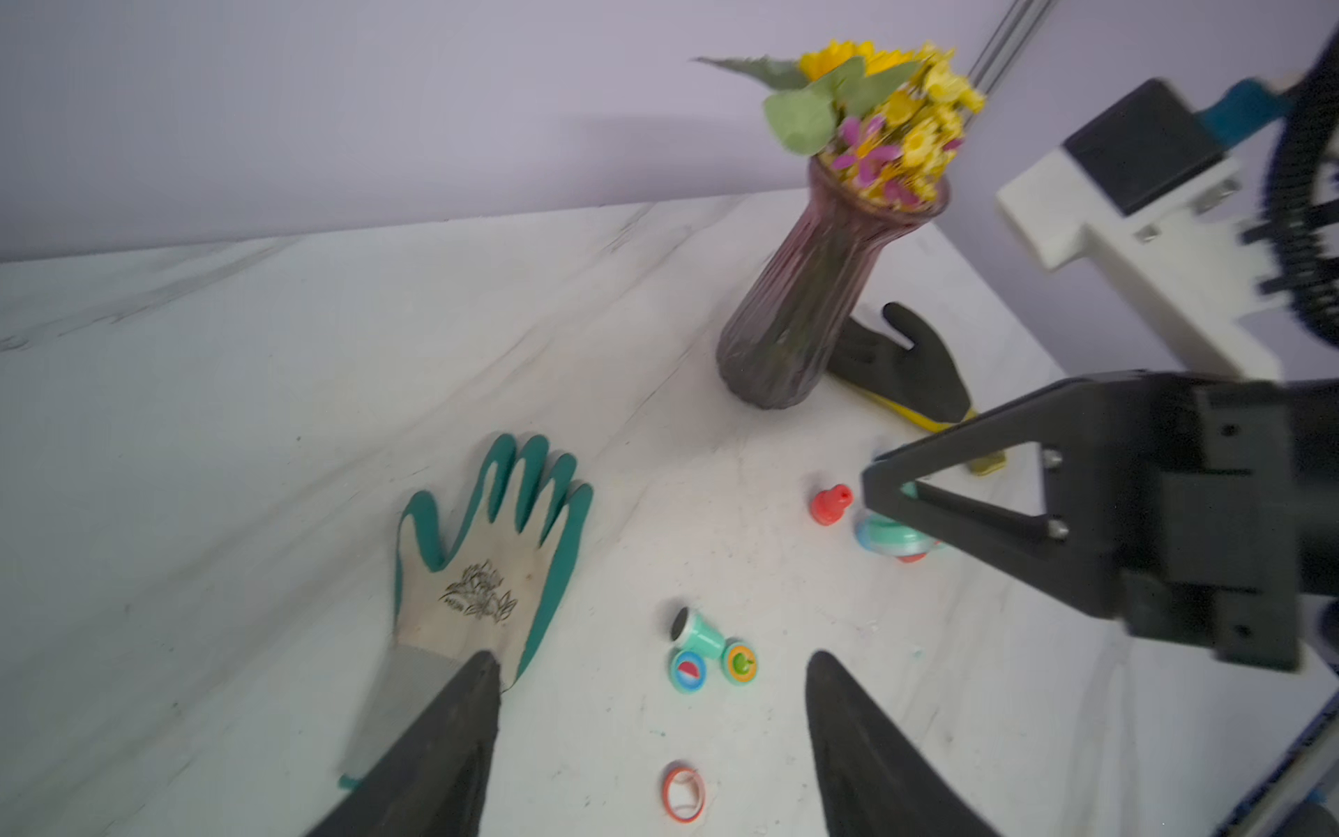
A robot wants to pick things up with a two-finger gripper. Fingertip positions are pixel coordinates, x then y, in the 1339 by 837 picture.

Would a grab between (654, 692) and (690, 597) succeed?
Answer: Yes

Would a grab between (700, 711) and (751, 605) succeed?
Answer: No

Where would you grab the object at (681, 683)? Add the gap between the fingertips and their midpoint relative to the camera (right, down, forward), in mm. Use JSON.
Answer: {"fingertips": [[687, 714], [716, 615]], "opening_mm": 63, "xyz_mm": [31, 165, 332]}

